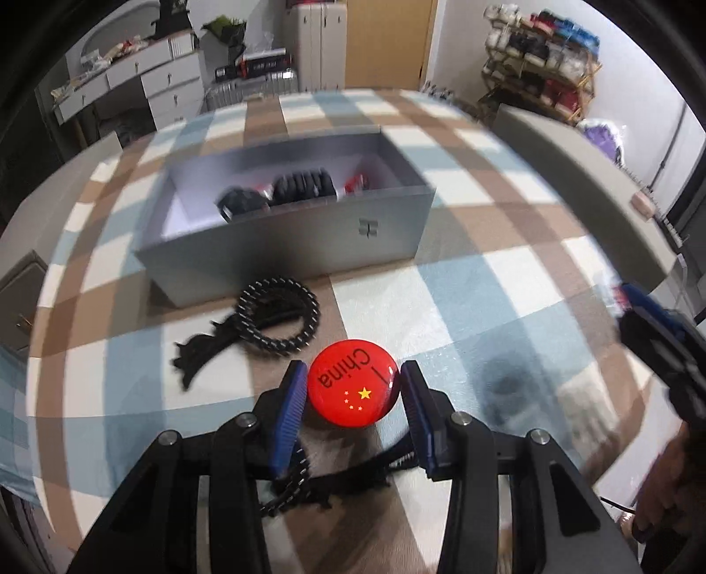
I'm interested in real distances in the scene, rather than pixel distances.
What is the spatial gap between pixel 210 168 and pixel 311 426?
20.2cm

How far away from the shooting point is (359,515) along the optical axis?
111mm

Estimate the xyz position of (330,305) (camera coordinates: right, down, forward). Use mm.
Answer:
(-15, 3, 177)

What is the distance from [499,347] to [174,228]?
257mm

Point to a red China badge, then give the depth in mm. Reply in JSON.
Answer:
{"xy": [353, 389], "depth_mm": 114}

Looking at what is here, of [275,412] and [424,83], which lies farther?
[424,83]

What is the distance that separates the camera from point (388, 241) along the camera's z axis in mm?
175

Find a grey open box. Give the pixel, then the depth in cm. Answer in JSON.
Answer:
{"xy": [282, 247], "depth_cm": 15.2}

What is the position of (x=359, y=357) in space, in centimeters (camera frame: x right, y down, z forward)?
(0.3, 2.5, 12.3)

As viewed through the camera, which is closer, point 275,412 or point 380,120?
point 275,412

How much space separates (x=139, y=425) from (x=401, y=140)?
16.00 inches

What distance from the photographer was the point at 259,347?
0.146 metres

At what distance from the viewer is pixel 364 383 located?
0.115 meters

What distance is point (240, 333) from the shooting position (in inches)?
5.87

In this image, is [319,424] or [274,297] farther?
[274,297]

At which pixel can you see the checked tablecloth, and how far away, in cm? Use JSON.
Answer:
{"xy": [463, 309], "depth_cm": 18.0}

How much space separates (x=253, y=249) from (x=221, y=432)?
0.346ft

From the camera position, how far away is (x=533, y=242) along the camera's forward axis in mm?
225

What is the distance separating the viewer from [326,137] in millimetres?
188

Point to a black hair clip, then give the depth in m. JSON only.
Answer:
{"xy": [198, 356], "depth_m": 0.146}

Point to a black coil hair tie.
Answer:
(277, 320)

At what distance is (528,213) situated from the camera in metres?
0.251
